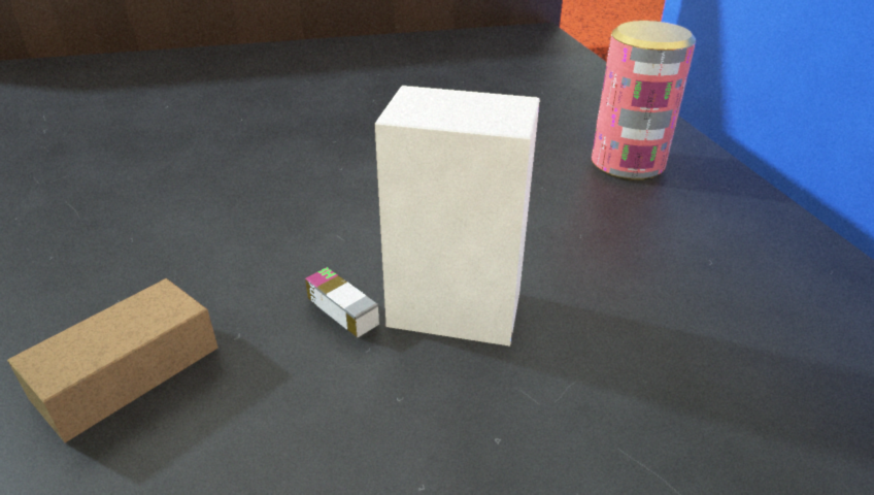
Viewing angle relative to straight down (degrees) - 55 degrees
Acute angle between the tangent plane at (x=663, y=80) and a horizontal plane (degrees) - 90 degrees
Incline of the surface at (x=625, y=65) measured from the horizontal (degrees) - 90 degrees
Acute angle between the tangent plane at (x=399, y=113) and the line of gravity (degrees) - 90 degrees
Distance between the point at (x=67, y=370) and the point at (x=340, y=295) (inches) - 6.0 inches
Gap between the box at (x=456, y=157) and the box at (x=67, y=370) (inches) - 4.1 inches
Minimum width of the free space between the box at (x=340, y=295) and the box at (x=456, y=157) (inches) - 0.2 inches
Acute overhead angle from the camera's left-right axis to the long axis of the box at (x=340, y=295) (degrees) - 46 degrees
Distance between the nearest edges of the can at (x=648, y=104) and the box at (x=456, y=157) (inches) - 7.4 inches
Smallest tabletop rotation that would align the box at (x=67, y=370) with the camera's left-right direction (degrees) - 49 degrees
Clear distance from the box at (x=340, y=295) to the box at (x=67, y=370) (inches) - 2.6 inches
